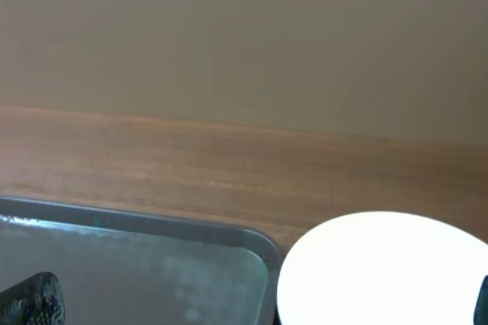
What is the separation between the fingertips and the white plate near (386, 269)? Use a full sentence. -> The distance from the fingertips to the white plate near (386, 269) is 29.8 centimetres.
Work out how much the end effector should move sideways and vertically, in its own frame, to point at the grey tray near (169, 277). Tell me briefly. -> Go 8.4 centimetres to the left and 18.3 centimetres down.
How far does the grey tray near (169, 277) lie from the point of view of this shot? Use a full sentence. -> The grey tray near (169, 277) is at a depth of 35.6 centimetres.
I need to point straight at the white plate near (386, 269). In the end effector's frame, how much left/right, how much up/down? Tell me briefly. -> Go 9.8 centimetres to the right and 18.3 centimetres down.
